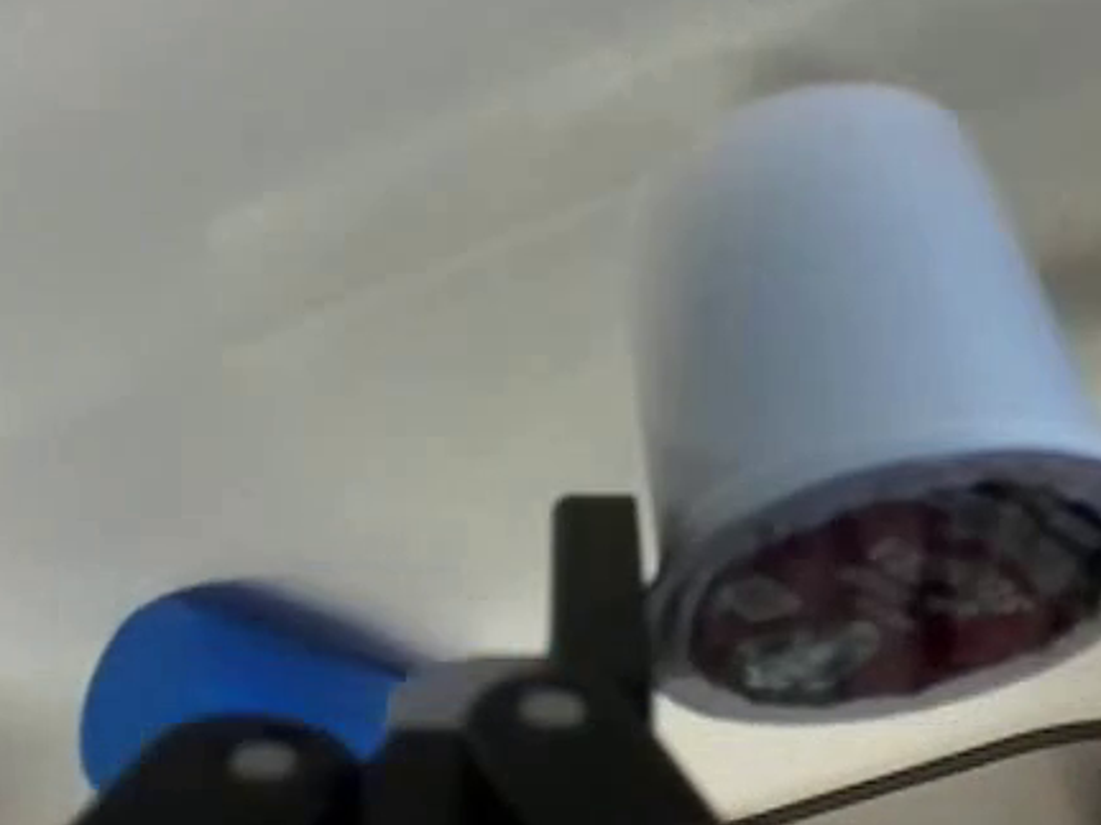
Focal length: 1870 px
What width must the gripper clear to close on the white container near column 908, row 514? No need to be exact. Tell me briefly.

Just about 38 mm.

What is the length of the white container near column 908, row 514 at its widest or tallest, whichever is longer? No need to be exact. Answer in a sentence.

It's about 59 mm long.

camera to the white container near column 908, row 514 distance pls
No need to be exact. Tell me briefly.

Roughly 160 mm.

